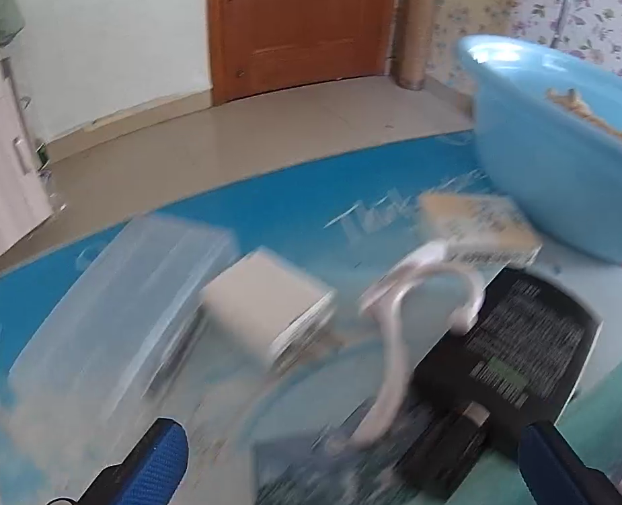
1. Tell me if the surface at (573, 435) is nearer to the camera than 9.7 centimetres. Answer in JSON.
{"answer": false}
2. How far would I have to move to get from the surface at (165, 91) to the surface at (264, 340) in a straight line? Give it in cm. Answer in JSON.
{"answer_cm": 158.1}
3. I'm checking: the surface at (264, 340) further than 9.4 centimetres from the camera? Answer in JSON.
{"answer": true}
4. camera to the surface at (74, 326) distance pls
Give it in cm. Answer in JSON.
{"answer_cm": 15.1}
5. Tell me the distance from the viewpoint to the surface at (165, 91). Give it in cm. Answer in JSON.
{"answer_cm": 147.2}
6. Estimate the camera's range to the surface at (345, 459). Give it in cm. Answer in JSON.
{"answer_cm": 14.2}
